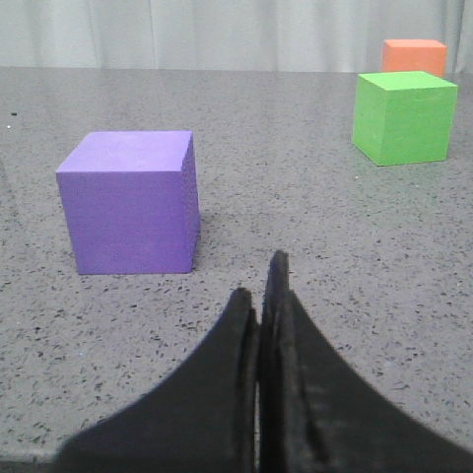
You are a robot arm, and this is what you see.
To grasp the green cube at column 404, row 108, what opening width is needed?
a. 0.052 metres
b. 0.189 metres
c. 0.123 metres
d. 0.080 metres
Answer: d
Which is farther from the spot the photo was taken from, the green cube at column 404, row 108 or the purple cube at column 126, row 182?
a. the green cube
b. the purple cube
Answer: a
